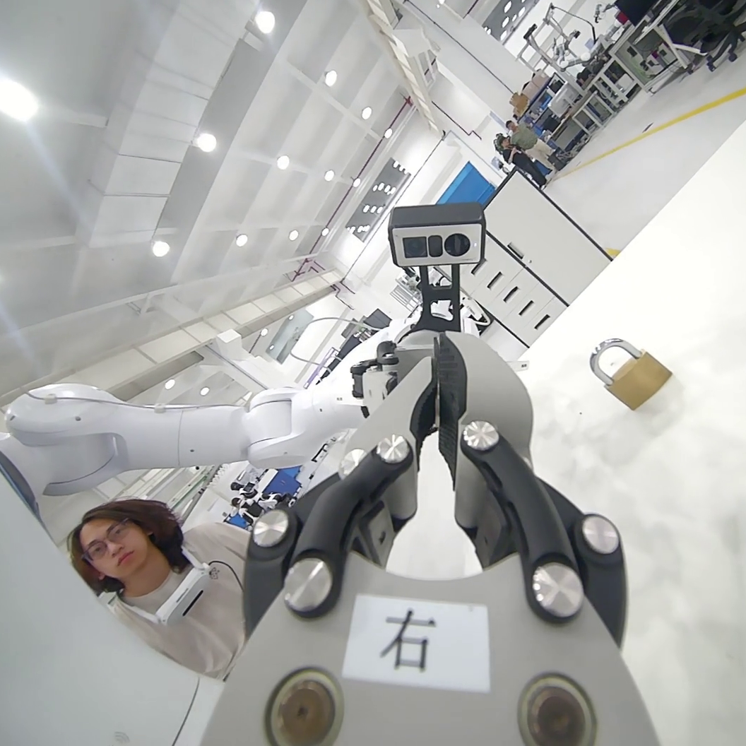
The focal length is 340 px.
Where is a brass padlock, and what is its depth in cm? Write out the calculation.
Pixel: (641, 376)
Endpoints: (609, 391), (642, 351)
Size in pixels = √((642 - 609)² + (391 - 351)²) = 52 px
True size ≈ 4.1 cm
Distance from the camera = focal length × true size / size in pixels = 340 × 4.1 / 52 = 26.8 cm
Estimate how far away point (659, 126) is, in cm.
301.3
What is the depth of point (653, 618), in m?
0.17
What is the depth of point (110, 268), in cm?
326.4
